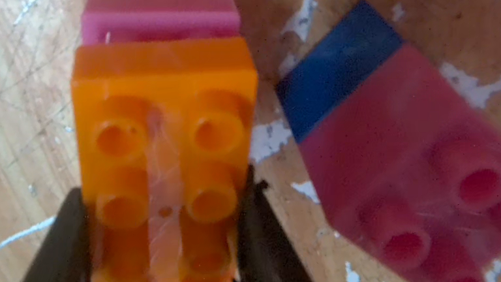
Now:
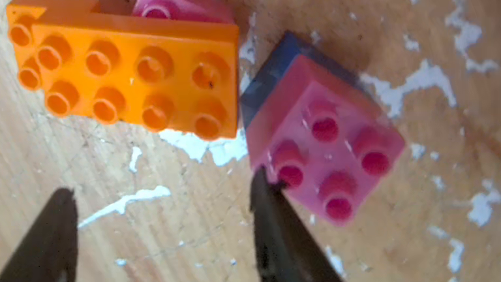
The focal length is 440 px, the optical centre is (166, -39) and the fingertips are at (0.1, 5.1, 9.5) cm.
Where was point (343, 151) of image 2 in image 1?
[481, 210]
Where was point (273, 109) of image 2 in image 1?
[364, 130]
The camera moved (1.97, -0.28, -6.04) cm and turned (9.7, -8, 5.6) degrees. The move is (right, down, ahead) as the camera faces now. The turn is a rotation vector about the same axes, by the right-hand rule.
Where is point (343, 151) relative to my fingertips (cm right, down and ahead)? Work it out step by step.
In image 1: (481, 210)
Lens distortion: small
Without the rotation = (481, 210) rotated by (-9.7, 8, -5.6) degrees = (671, 319)
Parallax in x = 671 - 343 = 328 px
Pixels from centre = 671 - 166 = 505 px
Depth = (focal length × move right - pixels from centre × move ahead) / parallax = (440 × 1.97 - 505 × (-6.04)) / 328 = (866.8 - (-3050.2)) / 328 = 3917 / 328 = 11.9 cm
Right of the camera ≈ 4.9 cm
Down from the camera ≈ 4.9 cm
From the fingertips = (right, down, depth) - fingertips = (4.9, 4.9, 11.9) - (0.1, 5.1, 9.5) = (4.8, -0.2, 2.4) cm
Between the fingers? no
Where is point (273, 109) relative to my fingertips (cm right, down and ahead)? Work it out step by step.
In image 1: (364, 130)
Lens distortion: small
Without the rotation = (364, 130) rotated by (-9.7, 8, -5.6) degrees = (488, 214)
Parallax in x = 488 - 273 = 215 px
Pixels from centre = 488 - 166 = 322 px
Depth = (focal length × move right - pixels from centre × move ahead) / parallax = (440 × 1.97 - 322 × (-6.04)) / 215 = (866.8 - (-1944.88)) / 215 = 2811.68 / 215 = 13.1 cm
Right of the camera ≈ 3.2 cm
Down from the camera ≈ 4.1 cm
From the fingertips = (right, down, depth) - fingertips = (3.2, 4.1, 13.1) - (0.1, 5.1, 9.5) = (3.1, -1.0, 3.6) cm
Between the fingers? no
